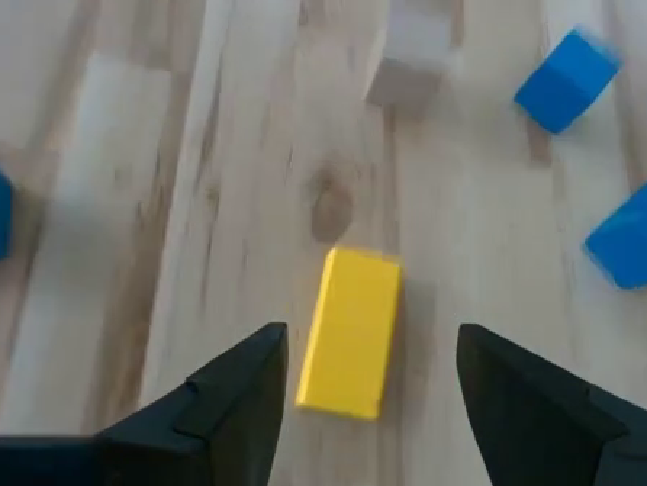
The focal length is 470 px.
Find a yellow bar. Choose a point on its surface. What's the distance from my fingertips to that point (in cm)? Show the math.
Where the fingertips would meet: at (381, 347), depth ≈ 11.0 cm
Yellow bar: at (350, 332), depth ≈ 17.2 cm
Ahead = object depth - fingertip depth = 17.2 - 11.0 = 6.2 cm
Right of the fingertips ≈ -0.6 cm
Down from the fingertips ≈ 0.6 cm
Total distance = √(ahead² + right² + down²) = √(6.2² + (-0.6)² + 0.6²) = 6.3 cm
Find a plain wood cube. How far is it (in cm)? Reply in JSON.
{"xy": [411, 70], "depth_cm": 20.1}
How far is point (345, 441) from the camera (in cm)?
17.6
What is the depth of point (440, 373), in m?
0.19
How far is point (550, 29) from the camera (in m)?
0.27
